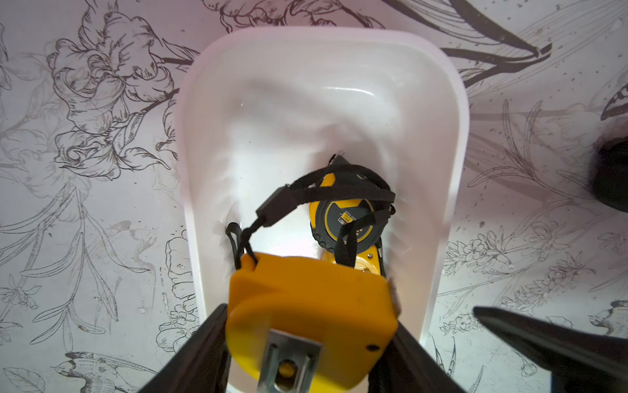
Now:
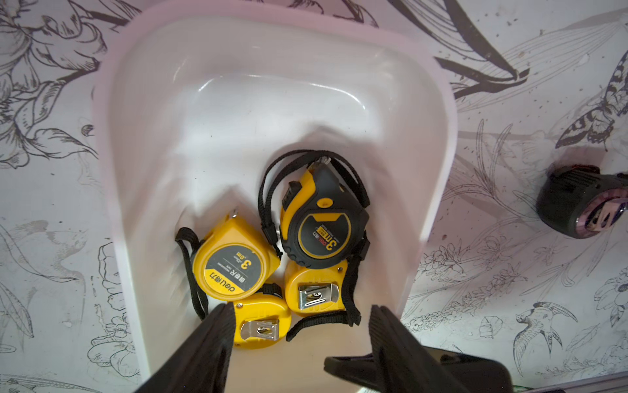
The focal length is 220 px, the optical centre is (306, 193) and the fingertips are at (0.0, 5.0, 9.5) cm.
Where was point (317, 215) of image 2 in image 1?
[340, 202]
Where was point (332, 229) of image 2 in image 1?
[355, 215]
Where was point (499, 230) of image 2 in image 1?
[548, 214]
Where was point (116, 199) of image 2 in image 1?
[188, 191]
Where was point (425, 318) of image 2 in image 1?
[472, 316]
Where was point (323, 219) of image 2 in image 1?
[345, 205]
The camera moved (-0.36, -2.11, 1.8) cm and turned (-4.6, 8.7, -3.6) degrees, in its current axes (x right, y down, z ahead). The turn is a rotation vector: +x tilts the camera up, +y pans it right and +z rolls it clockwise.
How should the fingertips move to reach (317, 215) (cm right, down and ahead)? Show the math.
In image 1: (340, 202)
Lens distortion: small
Corrected for the turn = (340, 202) rotated by (4.6, -8.7, 3.6) degrees = (306, 185)
Disparity in y = 185 − 215 = -30 px
Pixels from centre = 185 − 193 = -8 px
Depth = (focal length × move down − pixels from centre × move ahead) / disparity = (220 × (-2.11) − (-8) × 1.8) / (-30) = (-464.2 − (-14.4)) / (-30) = -449.8 / (-30) = 15.0 cm
Right of the camera = (x − centre x) × depth / focal length = (317 − 306) × 15.0 / 220 = 0.8 cm
Down from the camera = (y − centre y) × depth / focal length = (215 − 193) × 15.0 / 220 = 1.5 cm
From the fingertips = (right, down, depth) − fingertips = (0.8, 1.5, 15.0) − (0.0, 5.0, 9.5) = (0.8, -3.5, 5.5) cm
Would closing now pinch that exact spot? no
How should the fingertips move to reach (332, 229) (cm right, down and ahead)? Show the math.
In image 1: (355, 215)
Lens distortion: small
Corrected for the turn = (355, 215) rotated by (4.6, -8.7, 3.6) degrees = (320, 199)
Disparity in y = 199 − 229 = -30 px
Pixels from centre = 199 − 193 = 6 px
Depth = (focal length × move down − pixels from centre × move ahead) / disparity = (220 × (-2.11) − 6 × 1.8) / (-30) = (-464.2 − 10.8) / (-30) = -475 / (-30) = 15.8 cm
Right of the camera ≈ 1.8 cm
Down from the camera ≈ 2.4 cm
From the fingertips = (right, down, depth) − fingertips = (1.8, 2.4, 15.8) − (0.0, 5.0, 9.5) = (1.8, -2.6, 6.3) cm
Would closing now pinch that exact spot? no
